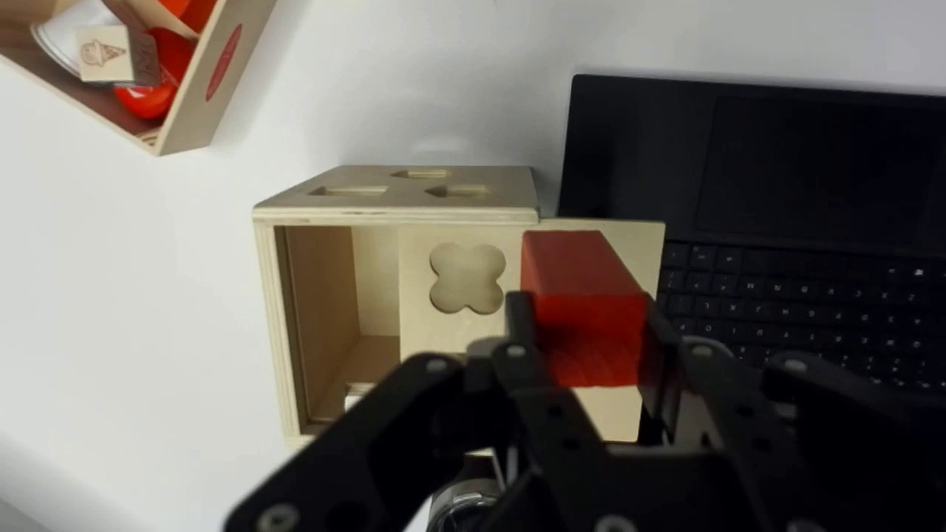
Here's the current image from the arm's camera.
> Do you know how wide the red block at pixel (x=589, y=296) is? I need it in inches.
approximately 1.2 in
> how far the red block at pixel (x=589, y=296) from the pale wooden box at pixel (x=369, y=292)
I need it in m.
approximately 0.293 m
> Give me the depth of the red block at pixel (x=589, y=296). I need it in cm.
approximately 14.8 cm
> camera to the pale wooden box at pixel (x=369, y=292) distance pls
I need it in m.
approximately 0.417 m
